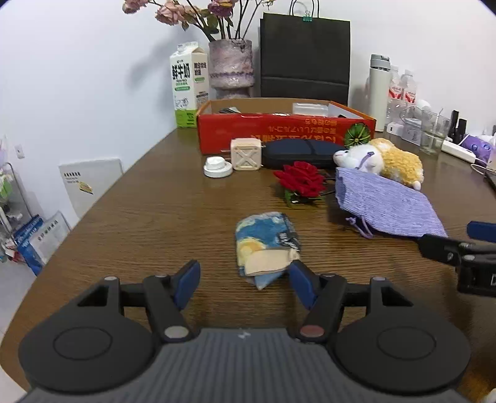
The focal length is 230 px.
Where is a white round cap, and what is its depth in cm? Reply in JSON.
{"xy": [218, 166], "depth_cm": 31.6}
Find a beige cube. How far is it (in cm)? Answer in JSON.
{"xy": [246, 154], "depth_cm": 32.2}
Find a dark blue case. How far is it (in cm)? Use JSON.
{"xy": [298, 150], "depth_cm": 32.5}
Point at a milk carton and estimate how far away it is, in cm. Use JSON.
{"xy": [188, 85], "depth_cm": 50.7}
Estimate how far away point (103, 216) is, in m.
0.248
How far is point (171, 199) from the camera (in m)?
0.275
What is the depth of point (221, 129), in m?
0.363
